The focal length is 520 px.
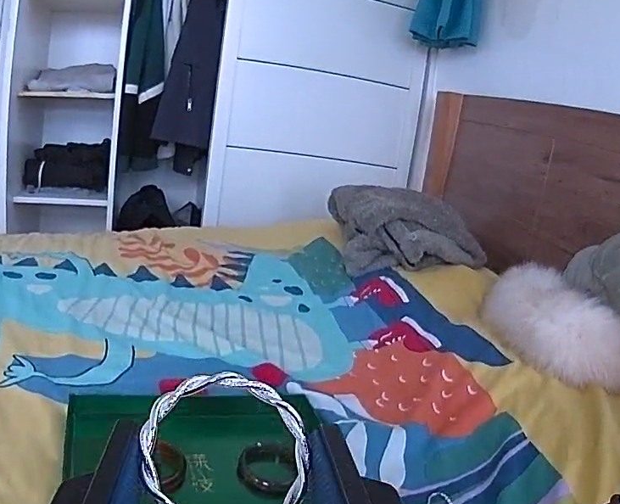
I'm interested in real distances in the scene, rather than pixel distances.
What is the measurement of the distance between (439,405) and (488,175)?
903 millimetres

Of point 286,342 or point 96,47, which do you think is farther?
point 96,47

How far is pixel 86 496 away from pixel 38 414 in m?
0.56

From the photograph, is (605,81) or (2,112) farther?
(2,112)

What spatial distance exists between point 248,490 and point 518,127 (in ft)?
3.75

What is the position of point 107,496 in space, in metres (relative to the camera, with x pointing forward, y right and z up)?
(0.082, -0.036, -0.044)

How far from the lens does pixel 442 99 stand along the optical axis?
1.61m

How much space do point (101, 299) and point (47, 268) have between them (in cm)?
19.8

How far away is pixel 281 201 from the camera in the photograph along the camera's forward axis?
1.83m

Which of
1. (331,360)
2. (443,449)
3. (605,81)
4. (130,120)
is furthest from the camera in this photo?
(130,120)

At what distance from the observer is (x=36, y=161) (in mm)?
1730

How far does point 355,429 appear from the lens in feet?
1.98

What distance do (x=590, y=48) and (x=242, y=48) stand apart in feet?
3.53

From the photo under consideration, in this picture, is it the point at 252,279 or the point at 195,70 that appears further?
the point at 195,70

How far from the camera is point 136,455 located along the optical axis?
0.335 ft

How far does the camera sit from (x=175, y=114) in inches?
65.58

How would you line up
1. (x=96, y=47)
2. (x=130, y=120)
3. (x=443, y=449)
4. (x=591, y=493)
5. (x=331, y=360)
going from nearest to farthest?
(x=591, y=493) < (x=443, y=449) < (x=331, y=360) < (x=130, y=120) < (x=96, y=47)

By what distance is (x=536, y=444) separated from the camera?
561 millimetres

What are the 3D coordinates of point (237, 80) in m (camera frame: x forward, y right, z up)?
(1.663, -0.227, 0.573)

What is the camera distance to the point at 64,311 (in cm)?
80.9

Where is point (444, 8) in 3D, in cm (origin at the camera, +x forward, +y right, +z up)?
(145.6, 43.5, 75.0)

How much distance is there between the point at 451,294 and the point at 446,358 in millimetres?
234

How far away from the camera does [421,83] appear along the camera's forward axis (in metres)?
1.84
